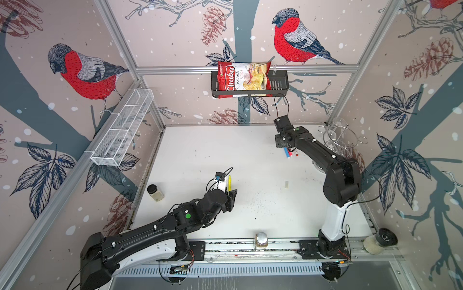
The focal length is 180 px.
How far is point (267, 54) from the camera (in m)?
0.916
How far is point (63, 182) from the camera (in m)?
0.563
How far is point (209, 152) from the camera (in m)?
1.080
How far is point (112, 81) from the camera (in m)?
0.811
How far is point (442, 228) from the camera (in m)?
0.576
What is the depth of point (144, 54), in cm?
90.0
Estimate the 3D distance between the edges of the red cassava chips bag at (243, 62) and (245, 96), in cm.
16.5
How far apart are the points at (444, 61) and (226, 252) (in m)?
1.028
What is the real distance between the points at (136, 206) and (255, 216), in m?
0.629
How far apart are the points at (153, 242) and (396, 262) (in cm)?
94.6
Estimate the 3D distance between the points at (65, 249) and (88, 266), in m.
0.243
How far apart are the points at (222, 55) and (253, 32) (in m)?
0.193
